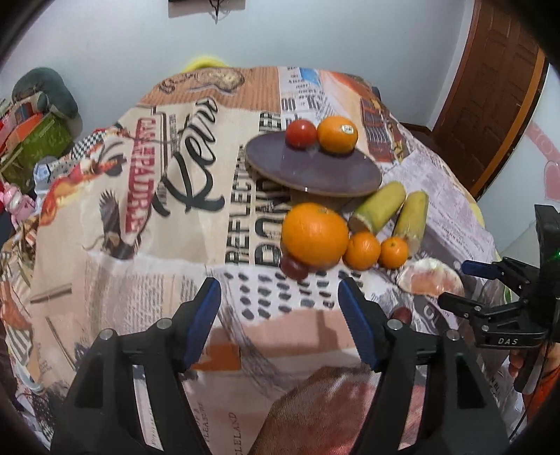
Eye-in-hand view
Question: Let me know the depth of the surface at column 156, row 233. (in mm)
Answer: Close to 195 mm.

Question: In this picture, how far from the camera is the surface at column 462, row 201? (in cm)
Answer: 30.4 cm from the camera.

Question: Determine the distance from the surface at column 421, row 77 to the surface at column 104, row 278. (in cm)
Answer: I get 221.8 cm.

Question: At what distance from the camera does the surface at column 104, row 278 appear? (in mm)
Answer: I'd estimate 170 mm.

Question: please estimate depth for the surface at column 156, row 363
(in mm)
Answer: I'd estimate 50 mm.

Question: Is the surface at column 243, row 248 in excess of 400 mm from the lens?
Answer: nope

